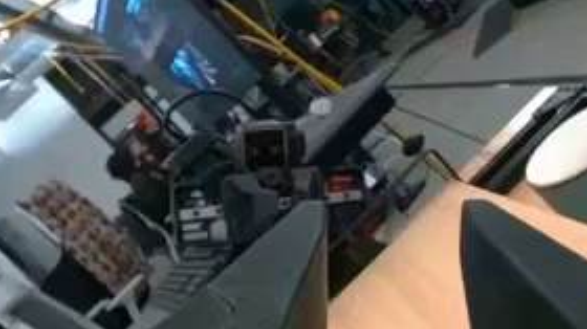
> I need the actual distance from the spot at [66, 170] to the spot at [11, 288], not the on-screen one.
0.97 metres
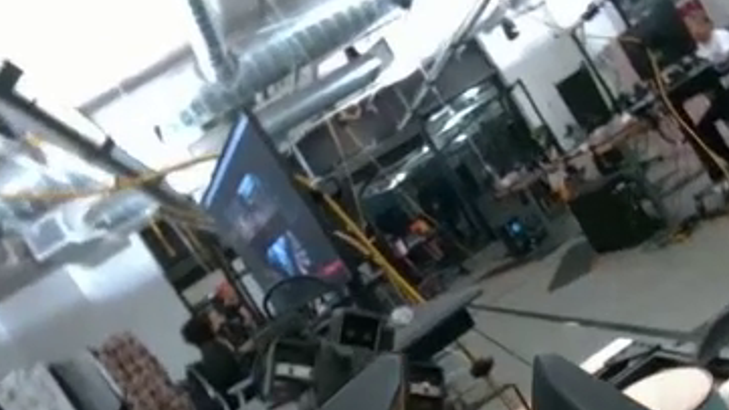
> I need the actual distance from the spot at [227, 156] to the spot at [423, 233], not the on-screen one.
3.65 metres
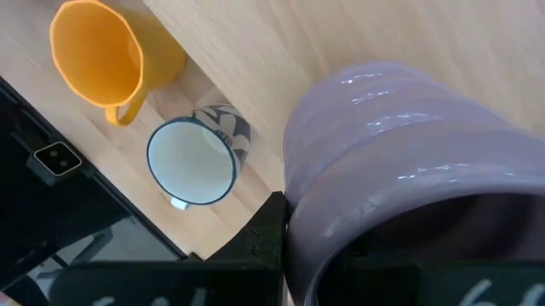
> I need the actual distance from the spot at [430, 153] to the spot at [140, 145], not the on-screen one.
0.38 metres
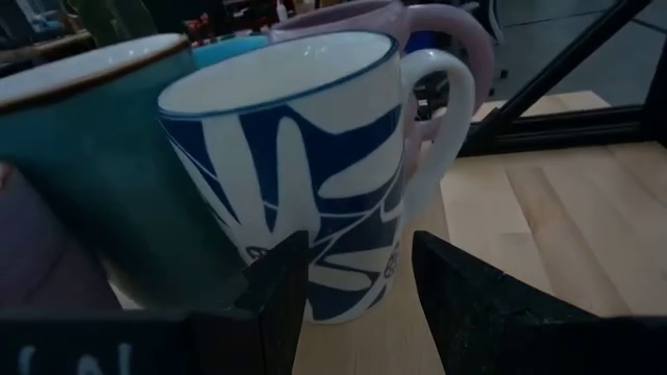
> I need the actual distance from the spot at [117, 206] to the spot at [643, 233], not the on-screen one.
0.44 metres
